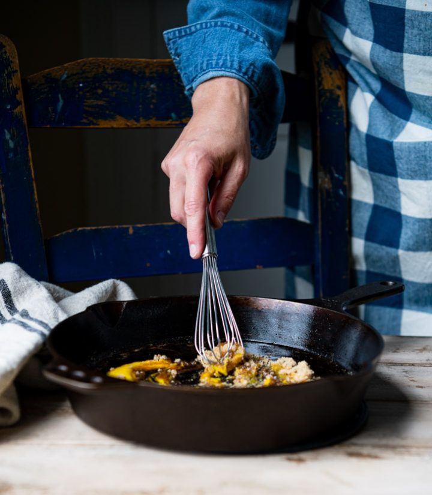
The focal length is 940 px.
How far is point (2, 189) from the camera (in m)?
1.03
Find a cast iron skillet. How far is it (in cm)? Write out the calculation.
Position in the image: (212, 406)
Opposite edges: (49, 377), (375, 363)
Apparent size = √((375 - 49)² + (377 - 363)²) = 326 px
Actual size ≈ 24.4 cm
Distance = focal length × actual size / apparent size = 940 × 24.4 / 326 = 70.4 cm
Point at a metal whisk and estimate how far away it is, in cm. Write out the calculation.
Position in the image: (213, 307)
Opposite edges: (208, 192), (216, 361)
Apparent size = √((216 - 208)² + (361 - 192)²) = 169 px
Actual size ≈ 15.5 cm
Distance = focal length × actual size / apparent size = 940 × 15.5 / 169 = 86.2 cm
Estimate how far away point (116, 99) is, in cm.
106.3
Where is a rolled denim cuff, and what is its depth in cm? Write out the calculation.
Position in the image: (234, 62)
Opposite edges: (189, 25), (279, 121)
Apparent size = √((279 - 189)² + (121 - 25)²) = 132 px
Actual size ≈ 14.1 cm
Distance = focal length × actual size / apparent size = 940 × 14.1 / 132 = 100.4 cm
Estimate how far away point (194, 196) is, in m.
0.85
